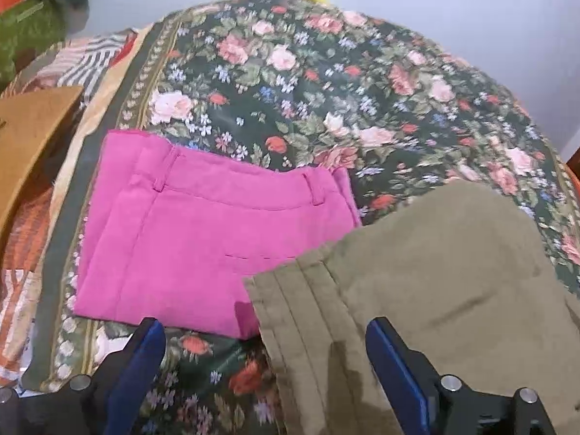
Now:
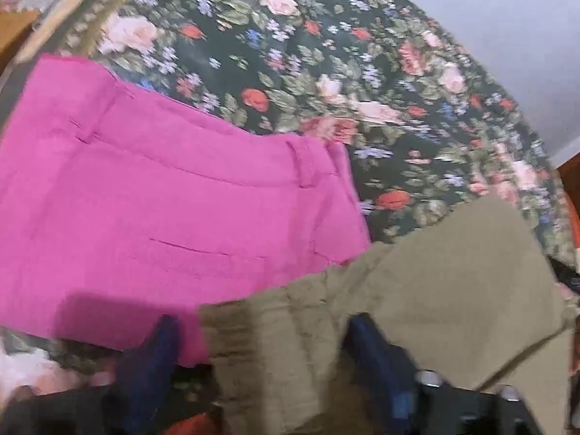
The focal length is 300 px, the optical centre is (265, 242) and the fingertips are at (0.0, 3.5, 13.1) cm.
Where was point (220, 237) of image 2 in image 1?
[260, 247]
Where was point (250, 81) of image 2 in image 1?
[270, 130]
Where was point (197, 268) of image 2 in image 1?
[246, 269]
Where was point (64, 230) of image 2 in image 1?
[151, 251]
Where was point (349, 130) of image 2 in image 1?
[351, 157]
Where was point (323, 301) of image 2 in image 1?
[322, 261]
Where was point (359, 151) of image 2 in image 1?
[359, 172]
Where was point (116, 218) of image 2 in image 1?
[186, 240]
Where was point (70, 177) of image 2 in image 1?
[150, 216]
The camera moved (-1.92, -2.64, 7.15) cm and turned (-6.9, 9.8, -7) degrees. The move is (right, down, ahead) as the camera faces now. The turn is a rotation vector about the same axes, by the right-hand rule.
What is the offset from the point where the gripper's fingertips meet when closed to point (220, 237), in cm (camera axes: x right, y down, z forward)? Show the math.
In image 1: (260, 247)
Lens distortion: small
Corrected for the turn = (260, 247) rotated by (6.9, -9.8, 7) degrees = (210, 207)
Disparity in y = 207 − 237 = -30 px
Pixels from centre = 207 − 242 = -35 px
Depth = (focal length × move down − pixels from centre × move ahead) / disparity = (300 × (-2.64) − (-35) × 7.15) / (-30) = (-792 − (-250.25)) / (-30) = -541.75 / (-30) = 18.1 cm
Right of the camera = (x − centre x) × depth / focal length = (220 − 265) × 18.1 / 300 = -2.7 cm
Down from the camera = (y − centre y) × depth / focal length = (237 − 242) × 18.1 / 300 = -0.3 cm
From the fingertips = (right, down, depth) − fingertips = (-2.7, -0.3, 18.1) − (0.0, 3.5, 13.1) = (-2.7, -3.8, 5.0) cm
Would closing now pinch that exact spot? no
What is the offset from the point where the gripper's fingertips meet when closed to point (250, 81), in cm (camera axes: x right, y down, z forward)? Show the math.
In image 1: (270, 130)
Lens distortion: too large to triangulate
Depth ≈ 24.3 cm
Right of the camera ≈ -1.4 cm
Down from the camera ≈ -14.6 cm
From the fingertips = (right, down, depth) − fingertips = (-1.4, -14.6, 24.3) − (0.0, 3.5, 13.1) = (-1.4, -18.1, 11.2) cm
Would closing now pinch that exact spot? no
